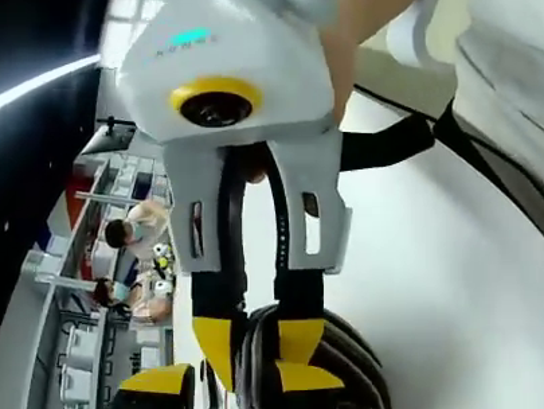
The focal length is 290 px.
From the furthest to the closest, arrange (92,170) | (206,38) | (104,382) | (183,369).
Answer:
1. (92,170)
2. (104,382)
3. (183,369)
4. (206,38)

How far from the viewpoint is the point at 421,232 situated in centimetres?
19.2

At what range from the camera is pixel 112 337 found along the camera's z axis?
2.423 meters

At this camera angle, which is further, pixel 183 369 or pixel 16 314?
pixel 16 314

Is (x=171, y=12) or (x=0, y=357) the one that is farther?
(x=0, y=357)

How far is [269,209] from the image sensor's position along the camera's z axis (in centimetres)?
45.5

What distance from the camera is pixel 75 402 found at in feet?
4.479

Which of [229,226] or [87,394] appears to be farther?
[87,394]

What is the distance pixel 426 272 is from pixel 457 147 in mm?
92

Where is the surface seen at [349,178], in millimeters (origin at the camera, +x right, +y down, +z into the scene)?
(80, -28, 284)

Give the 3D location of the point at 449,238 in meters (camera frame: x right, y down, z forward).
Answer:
(0.123, 0.019, 0.168)

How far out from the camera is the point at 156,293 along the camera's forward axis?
145.5cm

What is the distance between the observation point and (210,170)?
5.07 inches

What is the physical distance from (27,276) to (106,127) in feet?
5.827

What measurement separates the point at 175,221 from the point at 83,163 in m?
5.101

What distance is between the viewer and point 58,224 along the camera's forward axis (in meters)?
3.310

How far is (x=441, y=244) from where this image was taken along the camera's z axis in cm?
17.3

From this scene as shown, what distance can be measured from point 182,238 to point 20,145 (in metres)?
3.797

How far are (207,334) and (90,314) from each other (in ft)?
10.338

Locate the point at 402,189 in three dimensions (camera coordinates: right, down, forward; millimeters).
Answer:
(108, -15, 217)

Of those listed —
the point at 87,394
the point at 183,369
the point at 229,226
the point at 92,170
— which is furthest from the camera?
the point at 92,170

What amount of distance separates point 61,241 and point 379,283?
3412mm

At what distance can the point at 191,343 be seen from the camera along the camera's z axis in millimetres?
808
